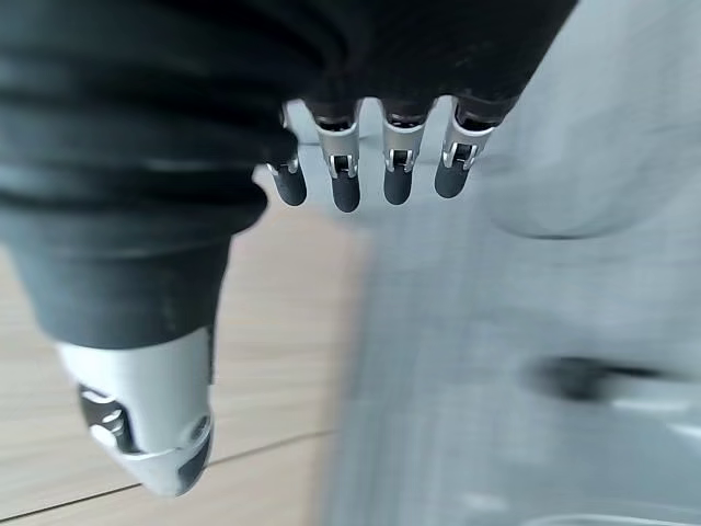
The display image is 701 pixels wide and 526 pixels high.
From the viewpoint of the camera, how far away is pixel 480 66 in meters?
0.068

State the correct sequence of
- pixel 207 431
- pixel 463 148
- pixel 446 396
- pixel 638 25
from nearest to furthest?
pixel 207 431, pixel 463 148, pixel 638 25, pixel 446 396

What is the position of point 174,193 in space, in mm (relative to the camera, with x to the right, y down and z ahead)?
(-23, -12, 50)

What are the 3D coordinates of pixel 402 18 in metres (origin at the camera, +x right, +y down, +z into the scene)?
(0.011, -0.042, 0.056)

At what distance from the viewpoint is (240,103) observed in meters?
0.051

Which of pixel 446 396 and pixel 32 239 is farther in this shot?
pixel 446 396

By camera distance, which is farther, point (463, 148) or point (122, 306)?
point (463, 148)

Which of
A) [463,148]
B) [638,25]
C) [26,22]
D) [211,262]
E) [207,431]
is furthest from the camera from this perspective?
[638,25]

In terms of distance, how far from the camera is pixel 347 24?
55 mm

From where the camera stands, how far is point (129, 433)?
0.072 metres

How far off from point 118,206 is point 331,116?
8.1 centimetres

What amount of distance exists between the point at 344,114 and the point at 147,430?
0.103 meters

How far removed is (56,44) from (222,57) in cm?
1.8

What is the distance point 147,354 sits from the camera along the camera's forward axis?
63 mm

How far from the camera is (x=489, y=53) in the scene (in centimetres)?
6.5

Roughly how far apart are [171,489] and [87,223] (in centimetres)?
7.7

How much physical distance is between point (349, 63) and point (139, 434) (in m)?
0.084

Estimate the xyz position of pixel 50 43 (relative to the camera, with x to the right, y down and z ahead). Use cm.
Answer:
(-3.0, -2.5, 3.6)

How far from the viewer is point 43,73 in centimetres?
3.8

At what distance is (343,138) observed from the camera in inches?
5.37

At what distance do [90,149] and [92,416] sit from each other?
5.4 cm

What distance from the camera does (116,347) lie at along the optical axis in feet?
0.198

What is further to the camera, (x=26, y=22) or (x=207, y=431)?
(x=207, y=431)
